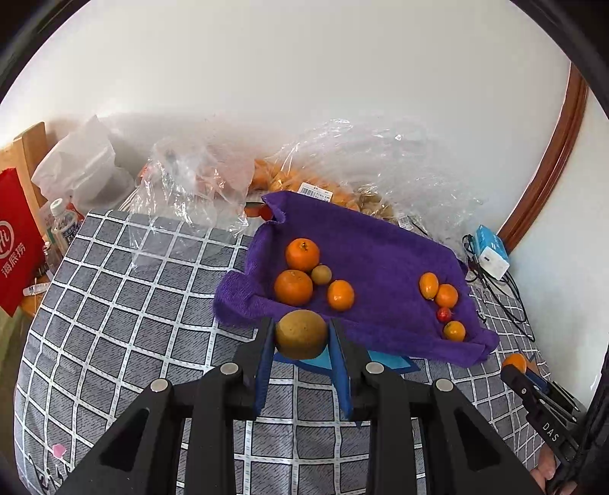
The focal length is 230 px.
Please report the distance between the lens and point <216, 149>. 12.9 inches
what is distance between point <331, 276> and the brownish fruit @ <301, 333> 7.0 inches
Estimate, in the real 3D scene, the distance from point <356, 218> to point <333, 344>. 11.5 inches
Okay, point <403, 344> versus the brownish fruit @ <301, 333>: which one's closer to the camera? the brownish fruit @ <301, 333>
